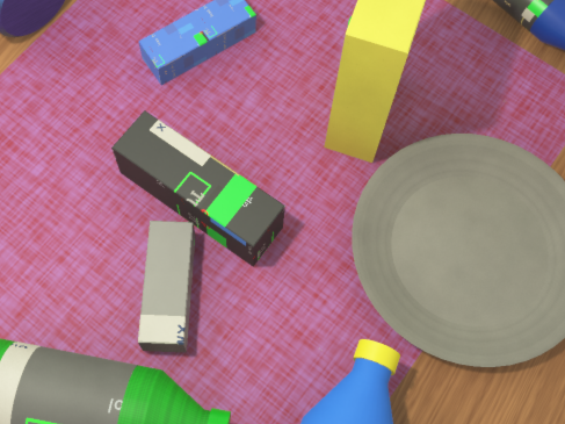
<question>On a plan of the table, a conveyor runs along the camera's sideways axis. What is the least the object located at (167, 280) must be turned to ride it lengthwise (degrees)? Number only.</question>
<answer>88</answer>
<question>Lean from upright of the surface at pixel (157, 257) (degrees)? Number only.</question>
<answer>90</answer>
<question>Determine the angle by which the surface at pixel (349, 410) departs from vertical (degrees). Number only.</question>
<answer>60</answer>
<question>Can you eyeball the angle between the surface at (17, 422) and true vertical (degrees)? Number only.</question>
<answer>52</answer>
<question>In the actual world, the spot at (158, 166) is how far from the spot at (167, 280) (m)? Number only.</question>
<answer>0.084</answer>
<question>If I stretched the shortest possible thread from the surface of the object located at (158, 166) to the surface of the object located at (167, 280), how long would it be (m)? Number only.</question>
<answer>0.006</answer>
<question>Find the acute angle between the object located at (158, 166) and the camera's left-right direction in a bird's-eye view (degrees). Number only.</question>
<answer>35</answer>
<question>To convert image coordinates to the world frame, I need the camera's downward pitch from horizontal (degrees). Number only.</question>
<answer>69</answer>
